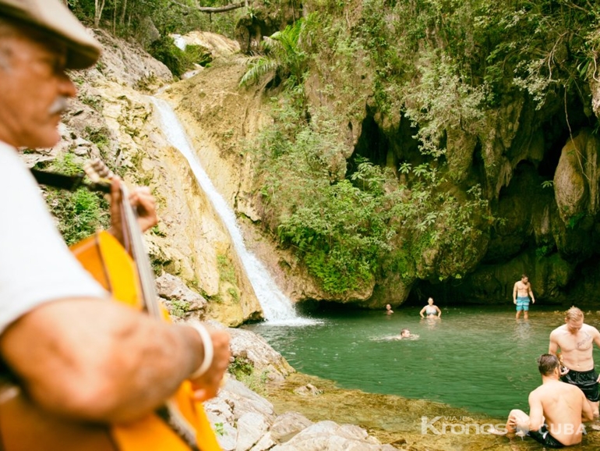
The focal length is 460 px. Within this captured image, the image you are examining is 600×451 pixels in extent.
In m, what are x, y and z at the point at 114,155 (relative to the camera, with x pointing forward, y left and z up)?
(12.07, 4.85, 1.82)

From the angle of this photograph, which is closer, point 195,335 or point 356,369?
point 195,335

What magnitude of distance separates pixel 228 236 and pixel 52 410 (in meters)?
14.6

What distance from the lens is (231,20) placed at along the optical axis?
3391cm

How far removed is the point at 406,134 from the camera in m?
16.3

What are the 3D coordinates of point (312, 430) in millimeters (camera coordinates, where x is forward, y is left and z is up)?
(5078, -141, -2247)

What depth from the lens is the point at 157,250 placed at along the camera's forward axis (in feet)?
37.1

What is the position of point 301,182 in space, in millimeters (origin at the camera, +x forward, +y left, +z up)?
(15859, -67, 1484)

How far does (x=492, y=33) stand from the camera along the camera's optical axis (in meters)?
13.2

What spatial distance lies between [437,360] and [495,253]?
8795 millimetres

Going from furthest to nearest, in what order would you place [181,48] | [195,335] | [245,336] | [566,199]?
[181,48] → [566,199] → [245,336] → [195,335]

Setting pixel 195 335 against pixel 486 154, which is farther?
pixel 486 154

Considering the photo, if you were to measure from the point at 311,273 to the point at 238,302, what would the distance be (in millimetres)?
3351

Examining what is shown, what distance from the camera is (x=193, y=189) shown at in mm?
14906

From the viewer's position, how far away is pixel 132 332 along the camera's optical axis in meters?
0.68

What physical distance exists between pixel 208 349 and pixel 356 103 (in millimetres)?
16018

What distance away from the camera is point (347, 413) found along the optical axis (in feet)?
22.3

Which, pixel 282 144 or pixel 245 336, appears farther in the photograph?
pixel 282 144

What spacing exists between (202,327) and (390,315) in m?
15.2

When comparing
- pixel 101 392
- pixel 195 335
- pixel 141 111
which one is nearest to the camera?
pixel 101 392

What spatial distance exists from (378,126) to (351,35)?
3306 mm

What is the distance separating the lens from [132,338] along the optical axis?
2.21 feet

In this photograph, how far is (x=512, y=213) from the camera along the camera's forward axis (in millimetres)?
16500
